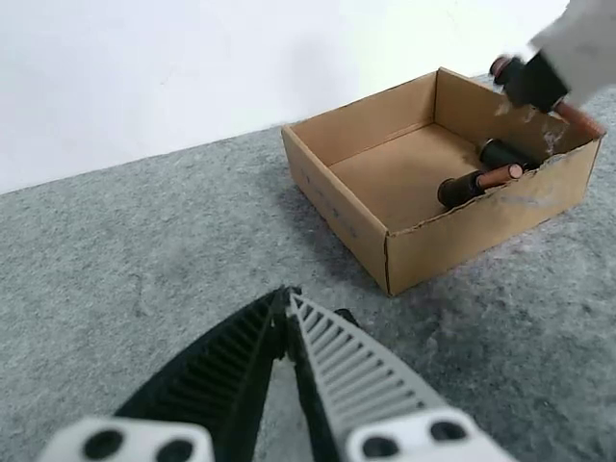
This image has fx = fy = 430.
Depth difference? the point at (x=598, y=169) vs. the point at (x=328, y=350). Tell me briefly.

By about 0.20m.

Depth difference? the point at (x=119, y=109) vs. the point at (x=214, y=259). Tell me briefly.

By about 0.11m.

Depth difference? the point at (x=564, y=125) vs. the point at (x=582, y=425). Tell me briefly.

By about 0.09m.

